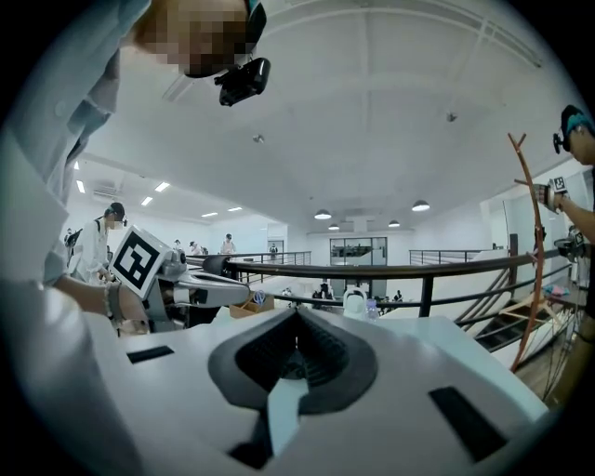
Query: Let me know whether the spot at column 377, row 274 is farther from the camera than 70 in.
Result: No
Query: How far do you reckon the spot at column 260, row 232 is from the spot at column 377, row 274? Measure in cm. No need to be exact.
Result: It comes to 578 cm.
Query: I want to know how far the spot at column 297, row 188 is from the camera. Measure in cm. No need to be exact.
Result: Somewhere near 481 cm.
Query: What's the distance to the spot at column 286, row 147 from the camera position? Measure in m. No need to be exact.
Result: It's 2.97 m away.
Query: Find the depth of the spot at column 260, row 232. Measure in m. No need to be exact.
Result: Close to 6.05 m.
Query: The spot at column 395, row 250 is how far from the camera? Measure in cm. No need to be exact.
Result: 615 cm or so.
